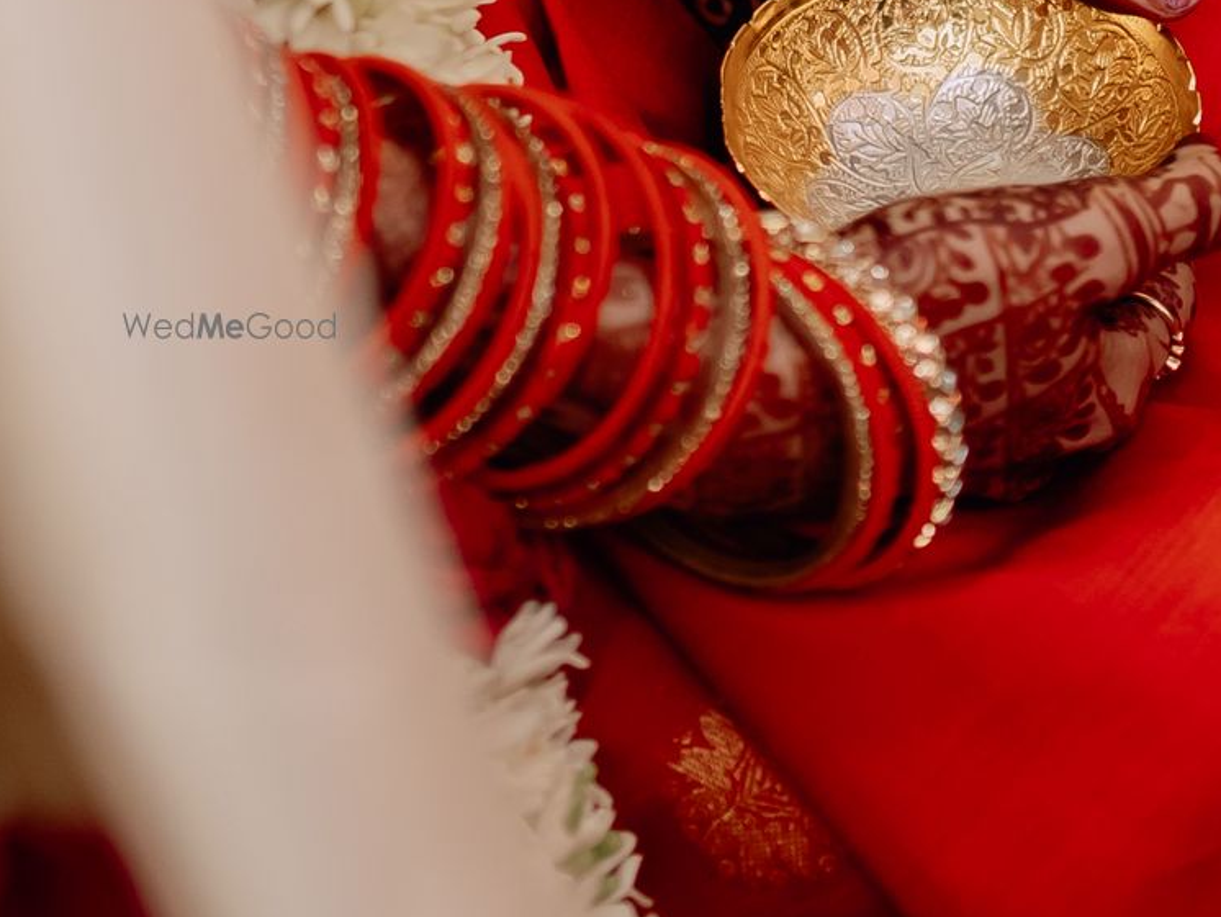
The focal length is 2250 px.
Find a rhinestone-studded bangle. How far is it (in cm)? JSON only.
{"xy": [910, 370], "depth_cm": 38.4}
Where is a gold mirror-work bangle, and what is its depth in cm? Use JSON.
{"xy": [719, 361], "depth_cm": 37.0}
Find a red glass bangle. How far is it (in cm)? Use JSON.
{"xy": [644, 374], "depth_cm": 36.5}
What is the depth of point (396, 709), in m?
0.206
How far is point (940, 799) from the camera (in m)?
0.405
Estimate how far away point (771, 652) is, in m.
0.413
